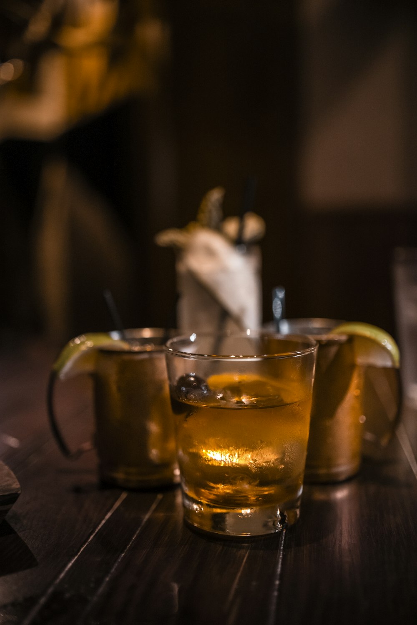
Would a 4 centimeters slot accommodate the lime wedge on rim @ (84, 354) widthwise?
Yes.

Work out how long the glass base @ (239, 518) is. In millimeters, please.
Approx. 61 millimeters.

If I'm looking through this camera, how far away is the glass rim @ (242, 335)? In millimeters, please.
Approx. 545 millimeters.

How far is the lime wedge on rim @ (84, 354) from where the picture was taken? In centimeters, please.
Approx. 55 centimeters.

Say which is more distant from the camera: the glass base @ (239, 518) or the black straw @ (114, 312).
The black straw.

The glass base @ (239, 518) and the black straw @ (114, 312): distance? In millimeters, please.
Approx. 177 millimeters.

